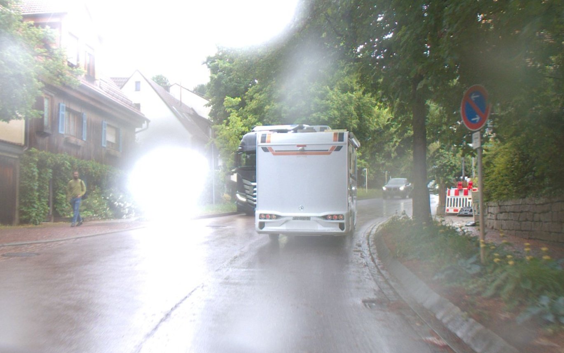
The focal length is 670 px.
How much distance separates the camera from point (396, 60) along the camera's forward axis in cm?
1145

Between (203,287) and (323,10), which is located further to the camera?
(323,10)

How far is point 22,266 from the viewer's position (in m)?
11.9

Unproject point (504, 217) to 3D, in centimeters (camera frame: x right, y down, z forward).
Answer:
(621, 109, 1896)

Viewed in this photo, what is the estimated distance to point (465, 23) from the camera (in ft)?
25.0

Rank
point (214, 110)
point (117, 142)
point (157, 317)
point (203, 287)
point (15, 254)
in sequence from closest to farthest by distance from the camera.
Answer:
1. point (157, 317)
2. point (203, 287)
3. point (15, 254)
4. point (117, 142)
5. point (214, 110)

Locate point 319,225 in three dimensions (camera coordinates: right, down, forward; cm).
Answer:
(85, 108, 1540)

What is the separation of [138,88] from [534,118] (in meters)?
40.8

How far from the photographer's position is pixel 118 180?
31.7 m

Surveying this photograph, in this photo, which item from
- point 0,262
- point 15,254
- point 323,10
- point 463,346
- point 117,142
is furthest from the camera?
point 117,142

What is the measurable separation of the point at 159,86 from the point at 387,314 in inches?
1846

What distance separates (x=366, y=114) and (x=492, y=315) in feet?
141

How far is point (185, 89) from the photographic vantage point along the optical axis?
213 ft

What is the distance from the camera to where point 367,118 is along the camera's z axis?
49.3 meters

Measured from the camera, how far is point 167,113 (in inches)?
1875

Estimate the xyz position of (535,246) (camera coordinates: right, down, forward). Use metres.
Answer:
(2.91, 0.77, 7.82)

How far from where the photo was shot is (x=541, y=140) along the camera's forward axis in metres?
11.5

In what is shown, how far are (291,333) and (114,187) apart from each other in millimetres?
18245

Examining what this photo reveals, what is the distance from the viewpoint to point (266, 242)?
53.5ft

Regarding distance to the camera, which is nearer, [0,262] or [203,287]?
[203,287]

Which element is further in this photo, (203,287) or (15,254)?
(15,254)

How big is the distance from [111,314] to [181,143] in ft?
133

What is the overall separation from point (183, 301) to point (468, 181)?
2027 cm
